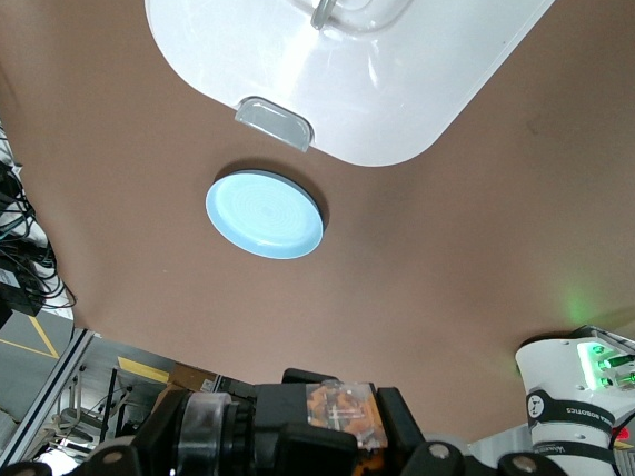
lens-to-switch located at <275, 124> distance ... 36 cm.
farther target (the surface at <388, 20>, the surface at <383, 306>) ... The surface at <383, 306>.
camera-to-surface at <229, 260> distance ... 81 cm.
